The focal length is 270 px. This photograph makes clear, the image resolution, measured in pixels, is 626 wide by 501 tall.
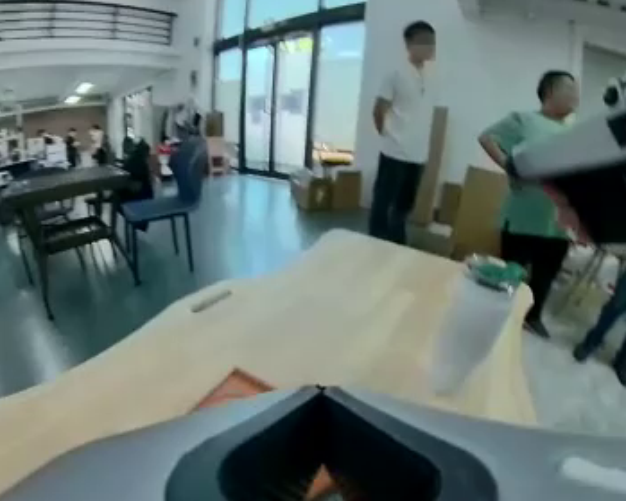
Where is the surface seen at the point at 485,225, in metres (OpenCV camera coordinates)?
(1.681, -0.249, 2.386)

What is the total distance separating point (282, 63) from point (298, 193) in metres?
2.451

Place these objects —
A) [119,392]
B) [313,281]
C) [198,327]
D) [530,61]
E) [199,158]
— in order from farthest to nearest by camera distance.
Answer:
[530,61]
[199,158]
[313,281]
[198,327]
[119,392]

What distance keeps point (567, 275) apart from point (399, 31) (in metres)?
3.084

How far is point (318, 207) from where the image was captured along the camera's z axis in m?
3.101

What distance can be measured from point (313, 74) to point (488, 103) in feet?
8.149

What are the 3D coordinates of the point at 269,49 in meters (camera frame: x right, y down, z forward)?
(-0.721, -3.309, 3.866)

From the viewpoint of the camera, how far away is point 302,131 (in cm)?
406.7

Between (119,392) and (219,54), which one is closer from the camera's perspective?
(119,392)

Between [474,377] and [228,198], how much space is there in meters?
3.451

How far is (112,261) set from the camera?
1702mm

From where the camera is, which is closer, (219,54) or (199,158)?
(199,158)

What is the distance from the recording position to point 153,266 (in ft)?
5.514

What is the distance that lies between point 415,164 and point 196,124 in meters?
4.504

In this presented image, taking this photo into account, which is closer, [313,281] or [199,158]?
[313,281]

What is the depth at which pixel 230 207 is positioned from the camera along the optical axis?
310.6 centimetres

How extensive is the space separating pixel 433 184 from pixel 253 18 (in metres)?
4.142

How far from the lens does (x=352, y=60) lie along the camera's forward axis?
322.5 centimetres

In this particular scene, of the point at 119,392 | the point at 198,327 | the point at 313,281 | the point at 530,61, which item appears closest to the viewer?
the point at 119,392

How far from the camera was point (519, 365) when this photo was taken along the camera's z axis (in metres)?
0.457

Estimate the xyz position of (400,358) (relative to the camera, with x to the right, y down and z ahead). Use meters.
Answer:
(0.171, 0.211, 0.496)

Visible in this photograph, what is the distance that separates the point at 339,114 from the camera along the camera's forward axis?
360.1 centimetres

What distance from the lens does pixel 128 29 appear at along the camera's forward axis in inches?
150.27
